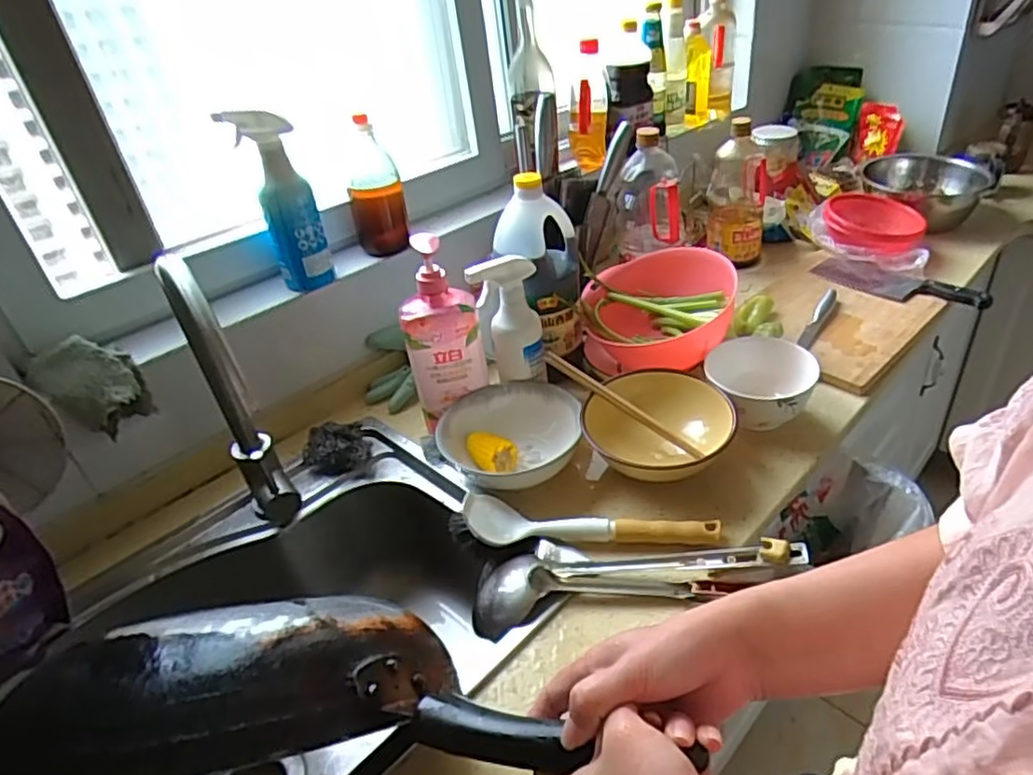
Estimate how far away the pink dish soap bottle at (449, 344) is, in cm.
81.9
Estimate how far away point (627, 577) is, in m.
0.661
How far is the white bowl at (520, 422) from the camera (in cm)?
81.7
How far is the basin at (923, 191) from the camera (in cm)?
139.4
